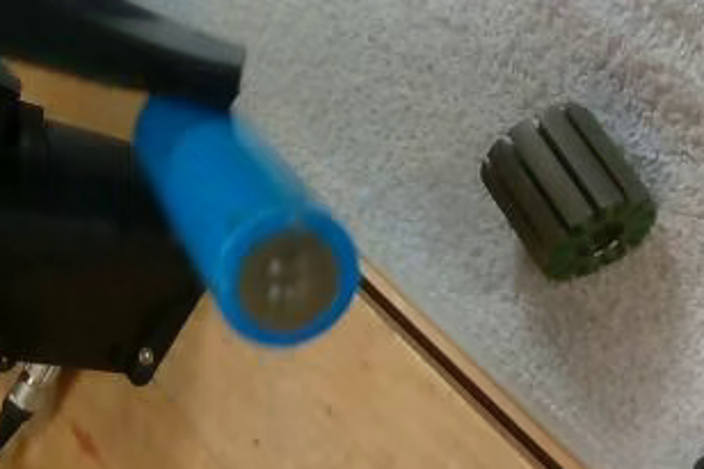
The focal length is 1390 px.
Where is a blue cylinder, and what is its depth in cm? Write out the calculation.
Position in the image: (273, 257)
Edges: (192, 255), (290, 169)
Size in the image = √((290 - 192)² + (255 - 169)²) = 130 px
Physical size ≈ 1.7 cm
Depth = focal length · physical size / size in the image = 1390 · 1.7 / 130 = 18.2 cm
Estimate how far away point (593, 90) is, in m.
0.462
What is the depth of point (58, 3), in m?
0.199
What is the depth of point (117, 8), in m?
0.213
